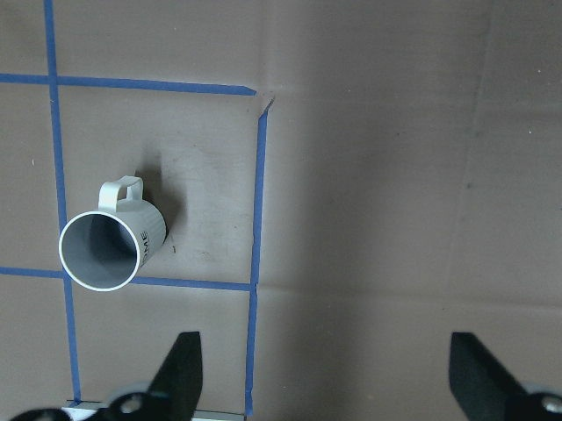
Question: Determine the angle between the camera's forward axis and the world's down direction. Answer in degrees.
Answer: 15 degrees.

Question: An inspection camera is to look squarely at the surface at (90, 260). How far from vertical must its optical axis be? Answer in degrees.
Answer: 86 degrees.

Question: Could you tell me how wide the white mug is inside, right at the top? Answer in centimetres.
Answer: 7.8cm.

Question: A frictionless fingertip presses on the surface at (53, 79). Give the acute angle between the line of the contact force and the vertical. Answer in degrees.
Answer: 0 degrees.

